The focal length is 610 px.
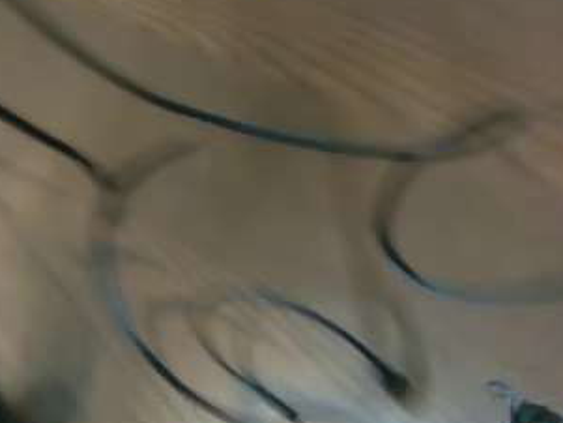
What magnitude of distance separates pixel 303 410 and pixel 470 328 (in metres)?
0.12

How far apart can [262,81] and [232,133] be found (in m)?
0.05

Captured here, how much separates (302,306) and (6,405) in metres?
0.30

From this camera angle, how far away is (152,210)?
52.5 centimetres

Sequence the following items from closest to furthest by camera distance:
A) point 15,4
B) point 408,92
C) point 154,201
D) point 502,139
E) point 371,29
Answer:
point 502,139 < point 408,92 < point 371,29 < point 154,201 < point 15,4

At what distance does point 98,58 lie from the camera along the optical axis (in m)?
0.63

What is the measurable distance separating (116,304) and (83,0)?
370 mm

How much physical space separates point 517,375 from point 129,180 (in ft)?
1.15

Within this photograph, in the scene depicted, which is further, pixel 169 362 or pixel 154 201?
pixel 154 201

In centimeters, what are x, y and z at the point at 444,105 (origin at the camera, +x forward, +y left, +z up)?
(44.4, -10.9, 7.2)

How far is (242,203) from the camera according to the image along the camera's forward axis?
0.49 metres

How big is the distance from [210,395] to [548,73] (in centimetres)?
31.5

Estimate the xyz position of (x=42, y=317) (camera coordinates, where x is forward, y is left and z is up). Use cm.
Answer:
(53.9, 22.5, -9.9)

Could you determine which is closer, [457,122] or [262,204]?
[457,122]

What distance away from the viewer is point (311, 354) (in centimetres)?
42.0

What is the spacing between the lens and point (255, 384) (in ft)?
1.41

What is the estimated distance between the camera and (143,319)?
489mm

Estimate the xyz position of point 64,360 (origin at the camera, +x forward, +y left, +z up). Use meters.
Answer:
(0.510, 0.192, -0.131)

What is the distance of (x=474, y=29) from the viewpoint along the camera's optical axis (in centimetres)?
45.6

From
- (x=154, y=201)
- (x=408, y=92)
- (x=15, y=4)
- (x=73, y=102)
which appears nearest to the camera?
(x=408, y=92)

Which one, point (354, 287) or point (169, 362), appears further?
point (169, 362)

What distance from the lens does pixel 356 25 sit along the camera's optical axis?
19.69 inches

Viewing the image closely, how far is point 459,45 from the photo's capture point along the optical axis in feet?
1.50
